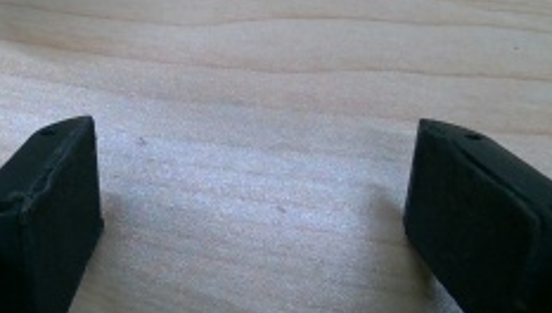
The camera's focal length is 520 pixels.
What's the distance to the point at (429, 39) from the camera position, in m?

About 0.135 metres from the camera.

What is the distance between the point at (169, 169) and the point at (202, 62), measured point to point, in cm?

It comes to 2.9 centimetres.

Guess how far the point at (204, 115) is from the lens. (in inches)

I'd estimate 4.6 inches.

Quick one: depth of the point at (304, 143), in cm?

Maybe 11.7 centimetres.

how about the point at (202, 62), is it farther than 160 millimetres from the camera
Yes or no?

no

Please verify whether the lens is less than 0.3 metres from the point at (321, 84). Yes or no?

yes

